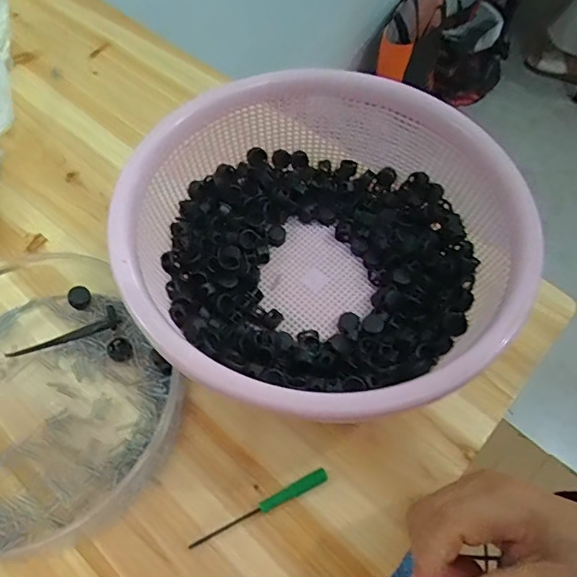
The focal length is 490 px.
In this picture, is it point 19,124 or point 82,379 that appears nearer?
point 82,379

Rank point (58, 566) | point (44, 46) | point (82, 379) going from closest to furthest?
1. point (58, 566)
2. point (82, 379)
3. point (44, 46)

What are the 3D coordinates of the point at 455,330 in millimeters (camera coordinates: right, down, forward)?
(117, 29, 340)

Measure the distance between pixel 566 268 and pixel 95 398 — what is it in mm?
1248

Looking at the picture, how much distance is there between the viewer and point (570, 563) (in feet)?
0.807

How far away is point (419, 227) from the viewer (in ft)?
1.332

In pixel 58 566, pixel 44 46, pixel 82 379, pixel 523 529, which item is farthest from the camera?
pixel 44 46

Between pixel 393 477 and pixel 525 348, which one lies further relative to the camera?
pixel 525 348

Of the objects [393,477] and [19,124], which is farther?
[19,124]

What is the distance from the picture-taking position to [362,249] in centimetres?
41.8

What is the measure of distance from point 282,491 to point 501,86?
4.860ft

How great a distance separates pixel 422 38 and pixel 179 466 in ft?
5.609

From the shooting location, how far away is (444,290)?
0.368 metres

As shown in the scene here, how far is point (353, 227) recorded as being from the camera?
0.424m

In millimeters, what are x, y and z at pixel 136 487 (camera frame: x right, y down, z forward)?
(-103, 135, 330)

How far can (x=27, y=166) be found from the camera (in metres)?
0.487

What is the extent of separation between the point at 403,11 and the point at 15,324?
4.747 feet

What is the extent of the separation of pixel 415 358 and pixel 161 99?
40.1 cm

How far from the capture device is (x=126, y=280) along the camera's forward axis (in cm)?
29.6

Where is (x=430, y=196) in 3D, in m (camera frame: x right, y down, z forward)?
(0.118, -0.076, 0.403)

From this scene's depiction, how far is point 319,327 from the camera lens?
15.28 inches

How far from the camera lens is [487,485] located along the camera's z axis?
0.263m

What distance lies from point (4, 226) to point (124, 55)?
268 millimetres
